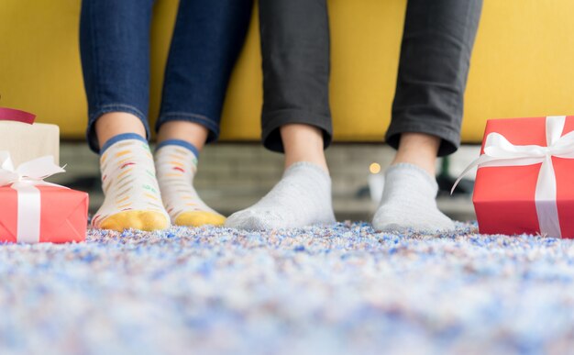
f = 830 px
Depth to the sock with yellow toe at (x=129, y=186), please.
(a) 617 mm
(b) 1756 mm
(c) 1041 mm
(c)

